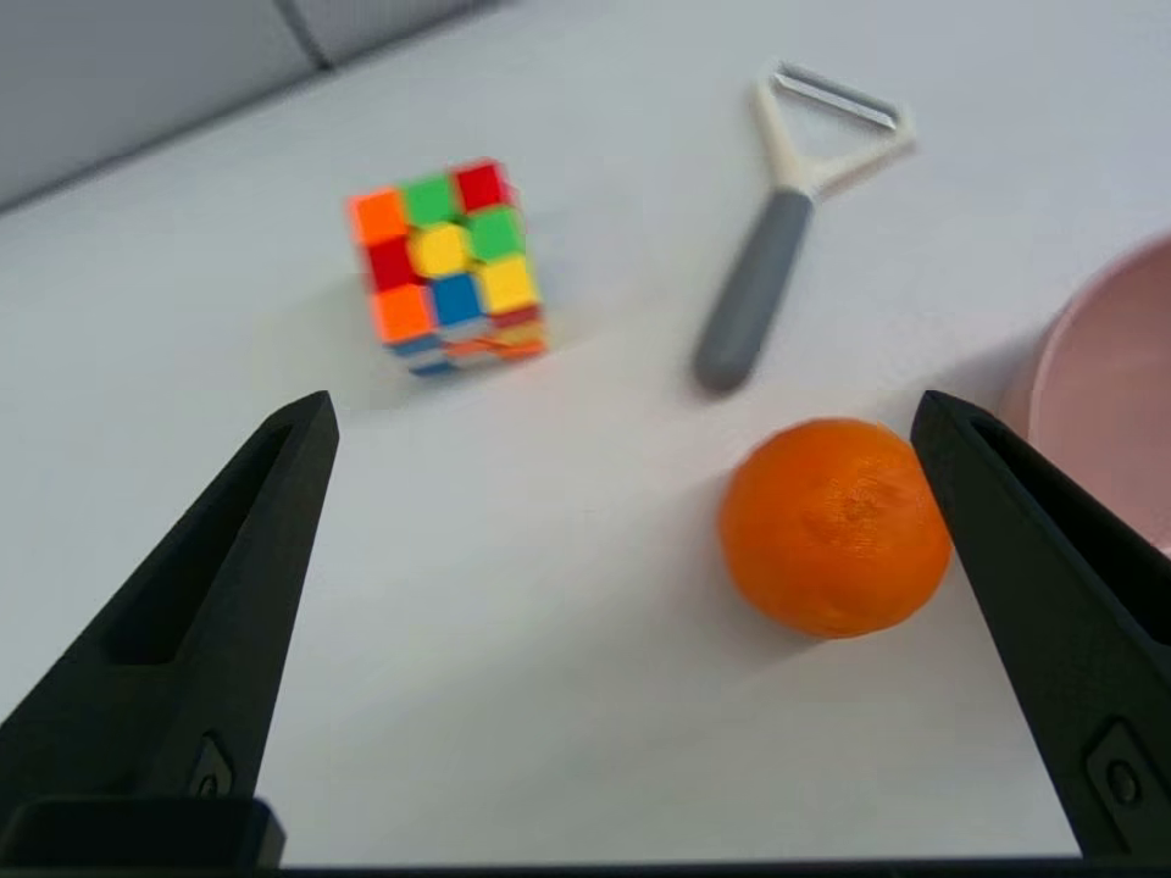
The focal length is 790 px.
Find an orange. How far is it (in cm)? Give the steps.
Location: (833, 532)
Opposite edges: (788, 429), (870, 630)
Size in pixels = √((870 − 788)² + (630 − 429)²) = 217 px
Physical size ≈ 6.9 cm
Distance = focal length × physical size / size in pixels = 790 × 6.9 / 217 = 25.1 cm
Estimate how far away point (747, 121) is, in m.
0.34
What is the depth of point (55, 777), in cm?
6.3
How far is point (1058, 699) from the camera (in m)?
0.09
